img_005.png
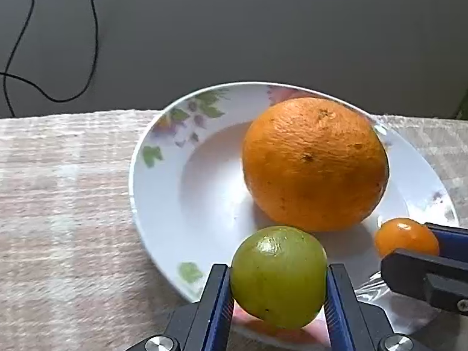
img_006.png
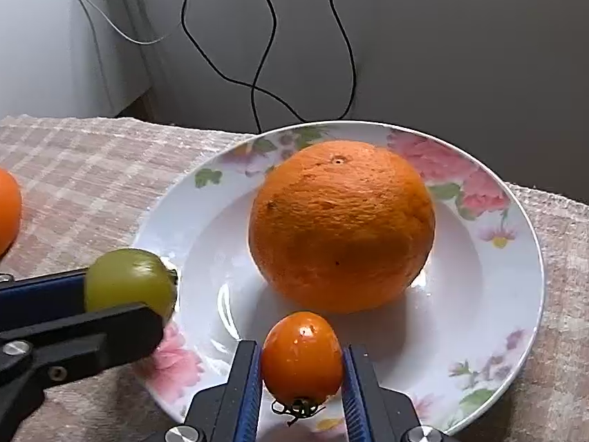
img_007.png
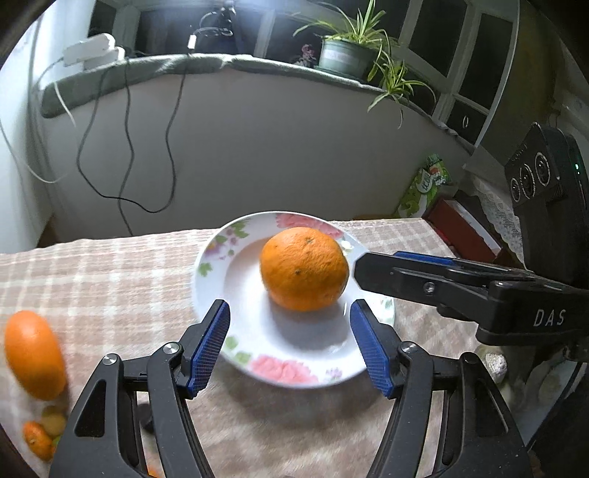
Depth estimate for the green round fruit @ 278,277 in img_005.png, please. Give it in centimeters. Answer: Maybe 10.8 cm.
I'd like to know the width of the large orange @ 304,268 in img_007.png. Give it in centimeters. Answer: Best guess: 6.7 cm.
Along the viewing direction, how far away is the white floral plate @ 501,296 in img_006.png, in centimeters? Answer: The white floral plate @ 501,296 in img_006.png sits about 15.2 cm away.
